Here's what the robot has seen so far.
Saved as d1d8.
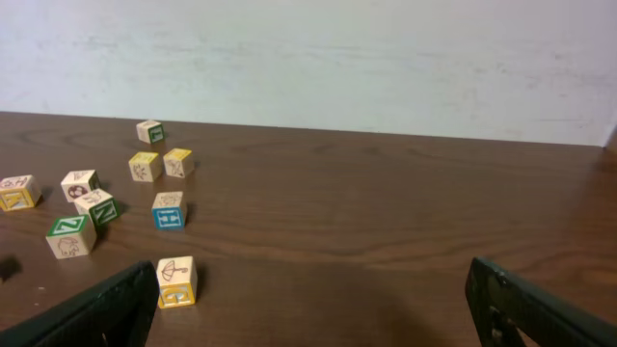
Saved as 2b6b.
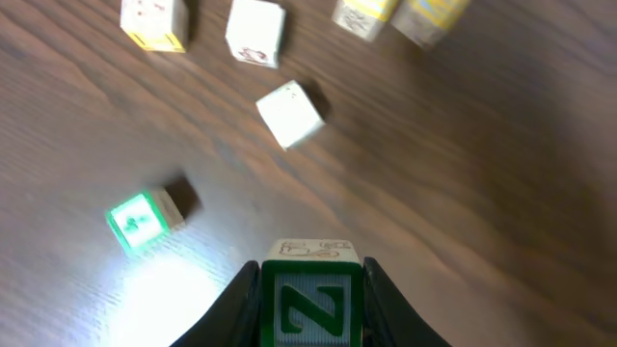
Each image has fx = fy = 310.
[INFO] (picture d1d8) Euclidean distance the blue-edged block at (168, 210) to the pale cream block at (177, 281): 10.8 cm
